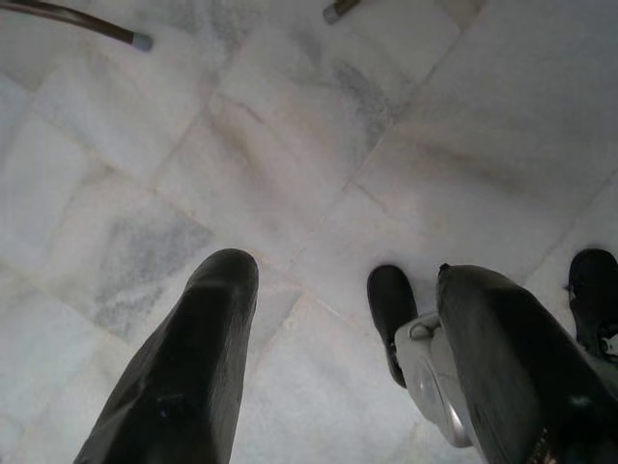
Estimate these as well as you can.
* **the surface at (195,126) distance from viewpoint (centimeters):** 67
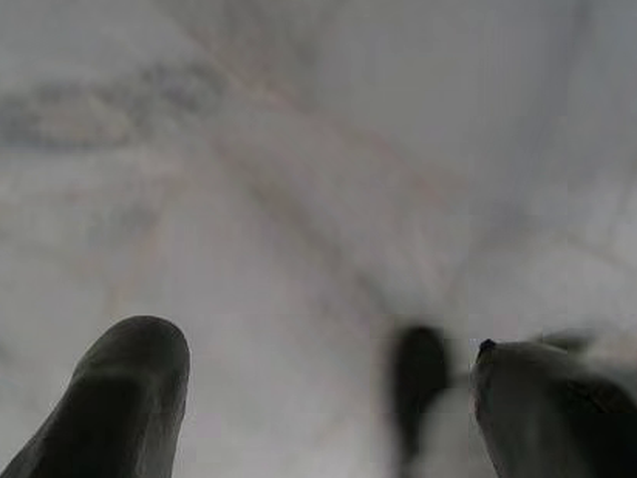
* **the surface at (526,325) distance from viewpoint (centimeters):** 64
